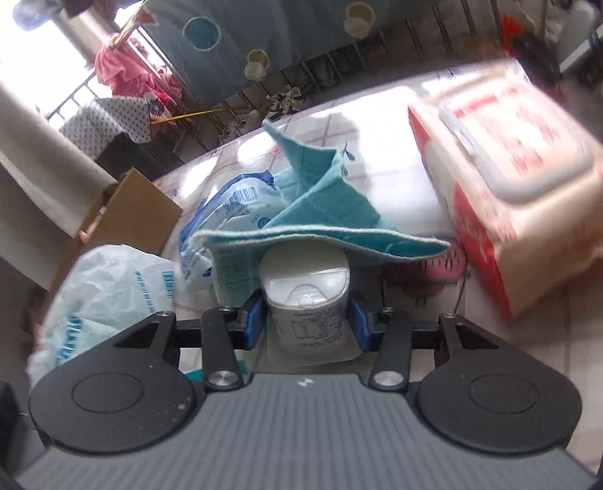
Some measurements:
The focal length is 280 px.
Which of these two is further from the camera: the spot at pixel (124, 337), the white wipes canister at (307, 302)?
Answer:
the white wipes canister at (307, 302)
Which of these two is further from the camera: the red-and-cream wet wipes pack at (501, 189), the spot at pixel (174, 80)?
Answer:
the spot at pixel (174, 80)
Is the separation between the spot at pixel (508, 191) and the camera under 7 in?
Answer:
yes
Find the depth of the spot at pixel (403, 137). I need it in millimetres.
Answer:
263 mm
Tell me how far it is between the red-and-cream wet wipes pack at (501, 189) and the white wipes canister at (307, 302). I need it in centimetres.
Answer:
12.0 cm
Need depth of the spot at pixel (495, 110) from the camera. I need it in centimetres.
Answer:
15.3 cm
